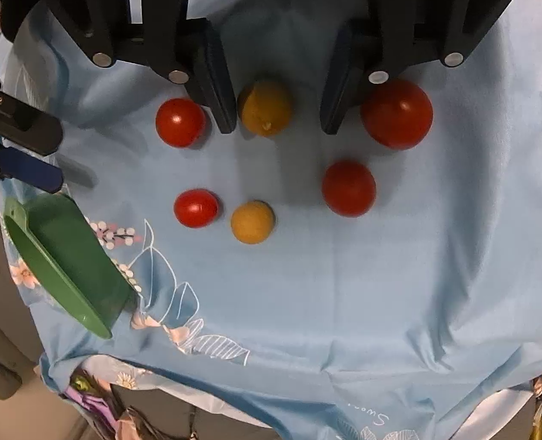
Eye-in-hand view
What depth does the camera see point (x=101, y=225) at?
7.5in
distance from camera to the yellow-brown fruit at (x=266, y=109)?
4.2in
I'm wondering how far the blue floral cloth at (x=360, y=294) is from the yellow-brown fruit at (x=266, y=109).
6.0in
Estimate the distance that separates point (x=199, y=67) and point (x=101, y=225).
7.0in
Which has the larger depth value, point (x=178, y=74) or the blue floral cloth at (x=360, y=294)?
the blue floral cloth at (x=360, y=294)
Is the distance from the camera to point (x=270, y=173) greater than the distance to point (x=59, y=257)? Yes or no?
no
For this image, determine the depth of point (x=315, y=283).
7.7in
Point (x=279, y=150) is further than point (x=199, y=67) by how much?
2.6in
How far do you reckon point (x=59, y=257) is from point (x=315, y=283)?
9.0in
